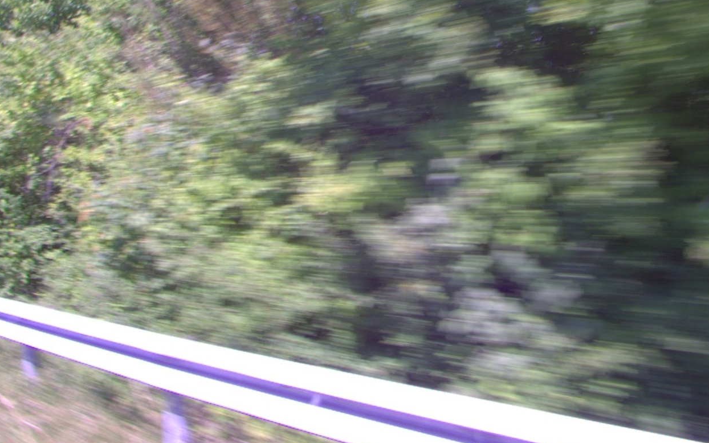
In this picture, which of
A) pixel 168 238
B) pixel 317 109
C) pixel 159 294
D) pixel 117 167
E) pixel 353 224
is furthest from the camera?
pixel 117 167

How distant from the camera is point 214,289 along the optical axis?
168 inches

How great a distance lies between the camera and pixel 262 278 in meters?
3.52

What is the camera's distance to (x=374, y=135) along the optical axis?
4835 mm

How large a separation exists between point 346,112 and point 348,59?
0.66m

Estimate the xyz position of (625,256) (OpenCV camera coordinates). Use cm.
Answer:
(170, 21, 340)

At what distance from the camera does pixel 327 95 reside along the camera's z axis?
445 centimetres

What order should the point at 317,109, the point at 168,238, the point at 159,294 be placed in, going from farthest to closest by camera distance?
the point at 159,294 → the point at 168,238 → the point at 317,109

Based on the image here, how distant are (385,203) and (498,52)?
3.87 ft

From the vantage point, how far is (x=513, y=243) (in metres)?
2.90

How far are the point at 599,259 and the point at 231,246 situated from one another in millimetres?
2938

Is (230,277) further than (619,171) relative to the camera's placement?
Yes

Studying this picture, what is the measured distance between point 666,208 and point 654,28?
2.71ft

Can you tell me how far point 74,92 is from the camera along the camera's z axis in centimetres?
908

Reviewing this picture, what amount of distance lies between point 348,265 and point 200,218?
1.35 metres

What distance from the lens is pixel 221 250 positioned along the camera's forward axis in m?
4.49

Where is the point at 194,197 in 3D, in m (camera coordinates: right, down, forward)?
(-1.42, -0.20, 5.10)

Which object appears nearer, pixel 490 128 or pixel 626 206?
pixel 626 206

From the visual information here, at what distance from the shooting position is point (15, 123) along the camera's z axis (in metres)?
8.27

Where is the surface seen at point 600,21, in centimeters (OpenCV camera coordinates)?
(111, -87, 241)

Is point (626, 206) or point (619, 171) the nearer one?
point (619, 171)

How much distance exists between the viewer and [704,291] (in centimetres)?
285

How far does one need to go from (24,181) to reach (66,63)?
2.76 m
